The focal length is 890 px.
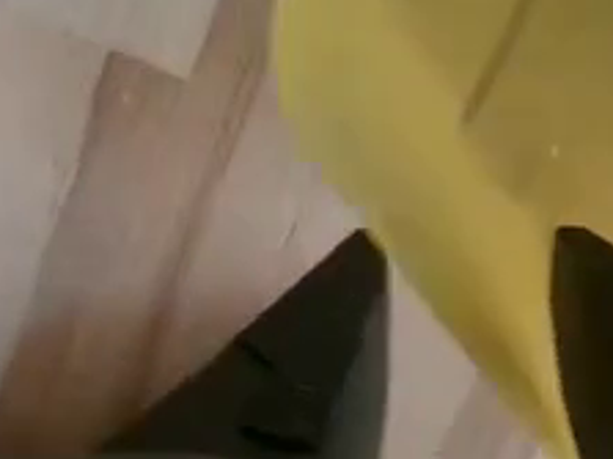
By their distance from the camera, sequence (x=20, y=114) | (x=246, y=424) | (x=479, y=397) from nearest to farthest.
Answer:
(x=246, y=424) → (x=20, y=114) → (x=479, y=397)

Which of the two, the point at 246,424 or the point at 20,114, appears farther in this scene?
the point at 20,114

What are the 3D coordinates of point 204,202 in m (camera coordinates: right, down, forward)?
(-0.017, -0.005, 0.156)

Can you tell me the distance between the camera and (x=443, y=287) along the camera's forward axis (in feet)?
0.511

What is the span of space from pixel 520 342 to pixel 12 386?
9.1 centimetres

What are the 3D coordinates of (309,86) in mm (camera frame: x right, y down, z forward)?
(1, -24, 148)

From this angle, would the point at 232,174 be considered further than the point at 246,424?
Yes

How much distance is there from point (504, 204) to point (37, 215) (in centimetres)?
7.9

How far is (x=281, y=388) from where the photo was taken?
7.1 centimetres

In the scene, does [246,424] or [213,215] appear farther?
[213,215]

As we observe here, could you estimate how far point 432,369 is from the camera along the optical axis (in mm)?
168

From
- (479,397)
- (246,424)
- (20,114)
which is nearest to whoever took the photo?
(246,424)

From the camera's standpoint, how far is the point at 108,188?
0.155 meters

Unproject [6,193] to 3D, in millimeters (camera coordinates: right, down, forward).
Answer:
(-49, -6, 156)

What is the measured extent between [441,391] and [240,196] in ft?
0.174

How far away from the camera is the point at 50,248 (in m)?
0.160

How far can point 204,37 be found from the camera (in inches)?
5.70

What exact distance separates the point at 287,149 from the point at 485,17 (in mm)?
40

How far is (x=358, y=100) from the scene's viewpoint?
5.78 inches

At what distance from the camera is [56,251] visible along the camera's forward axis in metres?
0.160

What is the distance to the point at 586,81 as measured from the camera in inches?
5.71

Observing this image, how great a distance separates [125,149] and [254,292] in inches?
1.32
